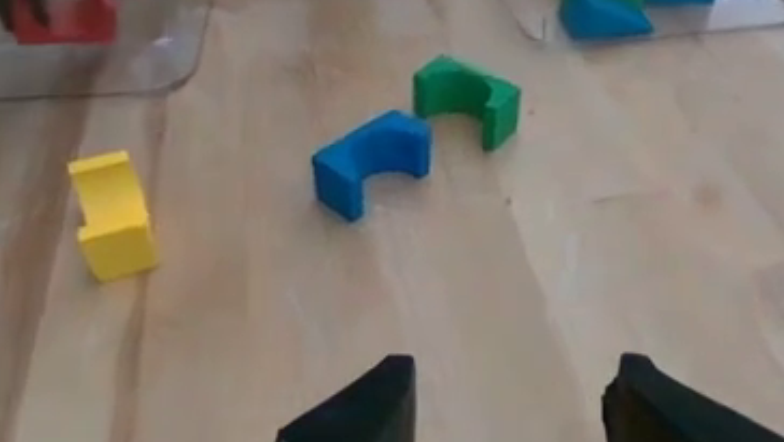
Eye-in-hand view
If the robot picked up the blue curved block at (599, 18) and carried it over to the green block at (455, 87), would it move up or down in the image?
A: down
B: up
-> A
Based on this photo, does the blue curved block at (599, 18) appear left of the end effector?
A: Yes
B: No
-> B
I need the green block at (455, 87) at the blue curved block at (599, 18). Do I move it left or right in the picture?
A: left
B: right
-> B
